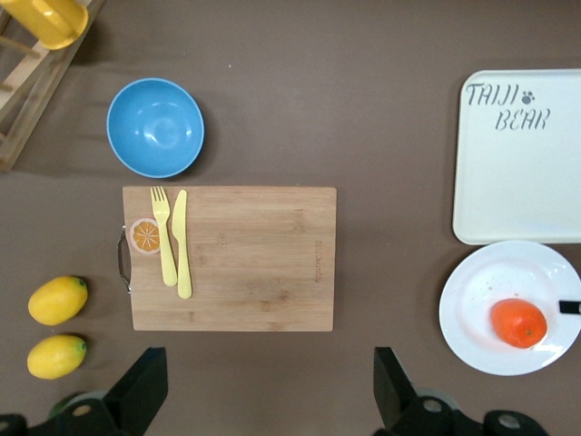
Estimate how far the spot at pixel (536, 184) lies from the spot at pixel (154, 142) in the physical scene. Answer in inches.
about 23.6 in

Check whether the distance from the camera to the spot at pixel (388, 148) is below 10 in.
no

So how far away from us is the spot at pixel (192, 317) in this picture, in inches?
about 22.6 in

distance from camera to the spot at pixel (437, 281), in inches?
about 23.0 in

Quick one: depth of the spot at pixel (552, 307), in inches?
about 23.1 in

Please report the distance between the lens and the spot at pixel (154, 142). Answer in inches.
about 20.8 in

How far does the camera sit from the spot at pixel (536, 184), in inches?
about 21.8 in

